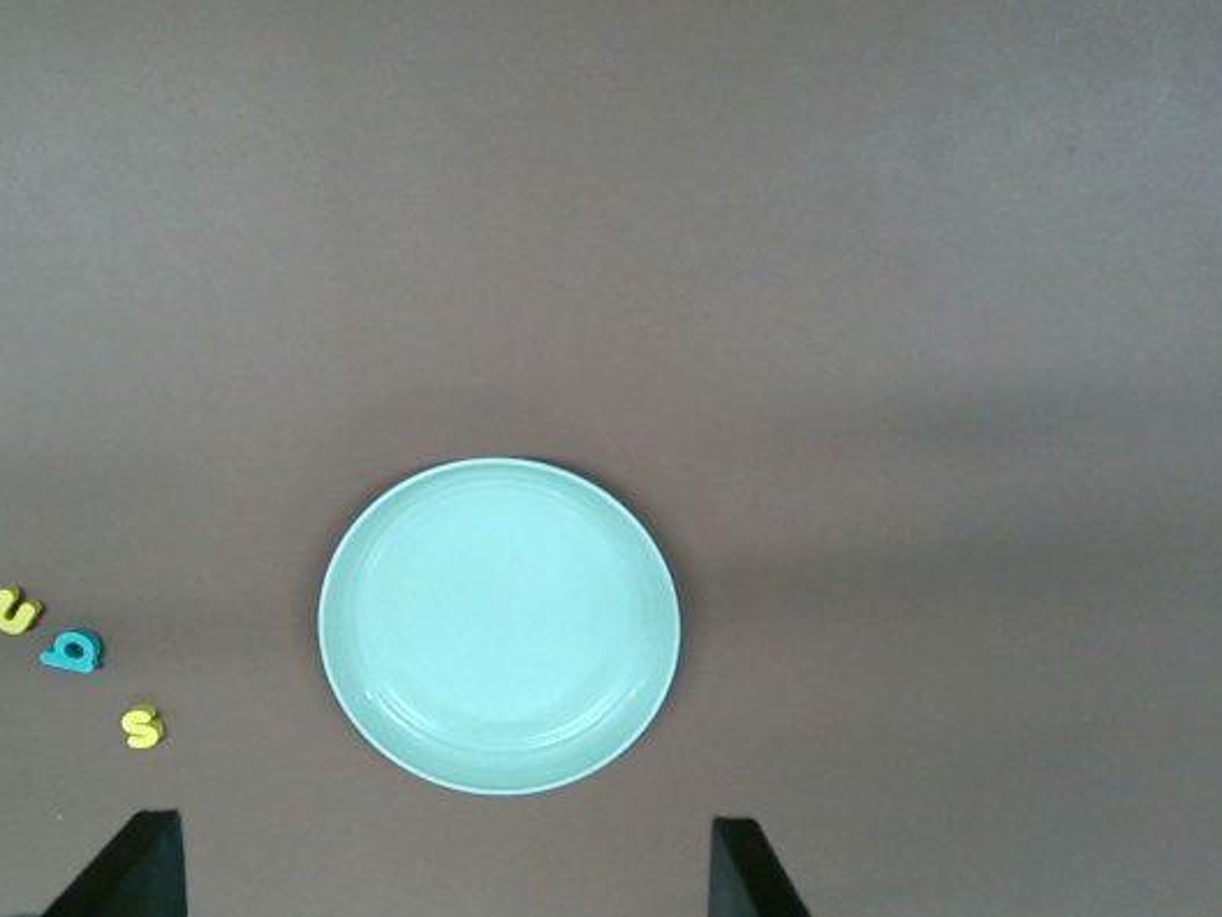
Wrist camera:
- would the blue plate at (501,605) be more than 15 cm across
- yes
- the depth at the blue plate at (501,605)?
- 51.4 cm from the camera.
